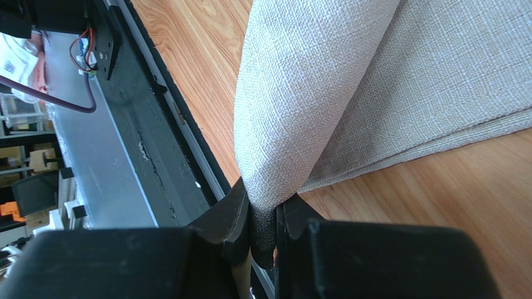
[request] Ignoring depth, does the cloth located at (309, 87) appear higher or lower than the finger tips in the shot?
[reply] In the shot, the cloth located at (309, 87) appears higher than the finger tips.
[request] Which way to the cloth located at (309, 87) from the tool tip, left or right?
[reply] With respect to the fingers, the cloth located at (309, 87) is located on the right.
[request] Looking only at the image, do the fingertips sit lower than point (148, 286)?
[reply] No.
